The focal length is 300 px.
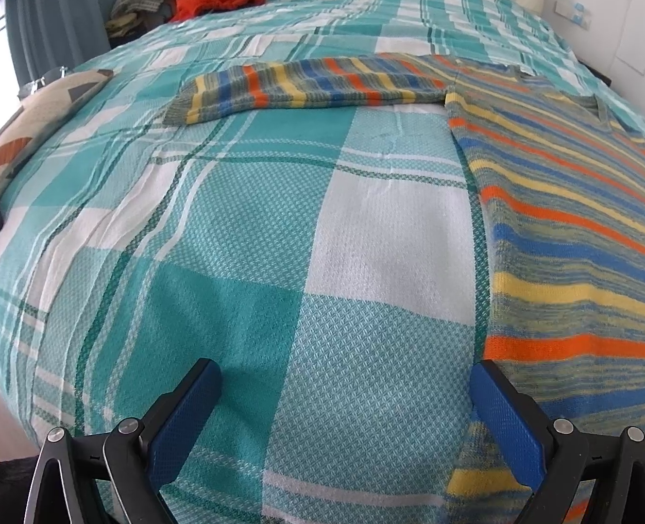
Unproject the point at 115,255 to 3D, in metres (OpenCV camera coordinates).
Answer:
(-0.107, -0.005, 0.128)

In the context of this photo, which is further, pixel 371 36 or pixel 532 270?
pixel 371 36

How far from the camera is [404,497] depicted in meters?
0.08

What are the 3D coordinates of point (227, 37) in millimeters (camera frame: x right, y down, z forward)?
(-173, -391, 393)

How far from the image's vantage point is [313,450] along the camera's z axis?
0.284 ft

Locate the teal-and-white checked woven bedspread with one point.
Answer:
(261, 256)

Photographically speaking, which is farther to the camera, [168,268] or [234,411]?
[168,268]

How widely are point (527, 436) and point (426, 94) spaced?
0.24 metres

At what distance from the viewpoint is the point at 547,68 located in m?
0.34

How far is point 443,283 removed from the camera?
11.6 centimetres

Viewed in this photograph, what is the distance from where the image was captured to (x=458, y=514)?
2.73 inches

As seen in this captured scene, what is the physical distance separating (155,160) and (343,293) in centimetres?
15.9

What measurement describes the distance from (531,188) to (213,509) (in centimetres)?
23.0

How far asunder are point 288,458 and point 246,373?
0.03m

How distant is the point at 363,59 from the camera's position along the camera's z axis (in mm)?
256

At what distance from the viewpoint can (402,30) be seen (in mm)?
356

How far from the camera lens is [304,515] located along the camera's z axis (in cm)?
7.7

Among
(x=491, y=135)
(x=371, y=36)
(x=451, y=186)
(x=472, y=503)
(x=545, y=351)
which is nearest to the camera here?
(x=472, y=503)

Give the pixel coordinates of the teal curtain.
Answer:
(52, 18)
